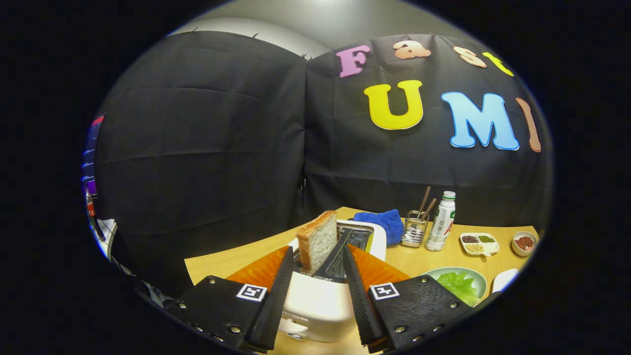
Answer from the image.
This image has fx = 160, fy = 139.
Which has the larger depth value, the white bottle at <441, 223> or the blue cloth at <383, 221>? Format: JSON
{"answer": "blue cloth"}
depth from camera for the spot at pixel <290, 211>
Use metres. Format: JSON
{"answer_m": 0.979}
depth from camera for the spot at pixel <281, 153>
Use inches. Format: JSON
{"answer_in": 34.5}
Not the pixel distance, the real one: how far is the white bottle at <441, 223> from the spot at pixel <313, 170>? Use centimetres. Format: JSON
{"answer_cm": 77.1}
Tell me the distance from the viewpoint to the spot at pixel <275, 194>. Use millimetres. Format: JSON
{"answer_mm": 880}
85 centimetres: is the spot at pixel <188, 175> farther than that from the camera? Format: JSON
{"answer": false}
